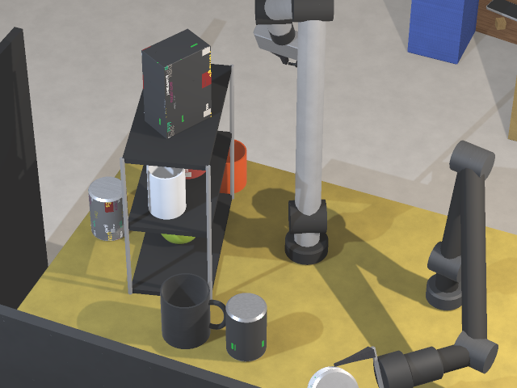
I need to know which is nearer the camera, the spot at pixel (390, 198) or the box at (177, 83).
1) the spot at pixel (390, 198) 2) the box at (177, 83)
2) the box at (177, 83)
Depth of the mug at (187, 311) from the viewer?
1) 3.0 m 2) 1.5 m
1) 3.0 m
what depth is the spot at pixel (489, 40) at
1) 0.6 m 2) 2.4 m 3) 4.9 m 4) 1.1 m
3) 4.9 m
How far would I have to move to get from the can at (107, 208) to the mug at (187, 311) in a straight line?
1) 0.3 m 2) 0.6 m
1) 0.3 m
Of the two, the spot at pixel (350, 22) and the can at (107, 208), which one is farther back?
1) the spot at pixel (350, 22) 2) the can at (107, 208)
1) the spot at pixel (350, 22)
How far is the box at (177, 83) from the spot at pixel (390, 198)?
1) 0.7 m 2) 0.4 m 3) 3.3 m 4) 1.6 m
4) 1.6 m
